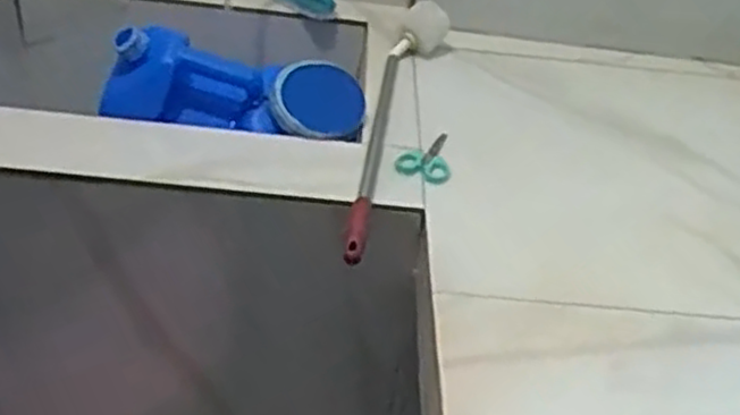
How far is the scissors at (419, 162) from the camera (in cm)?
106.1
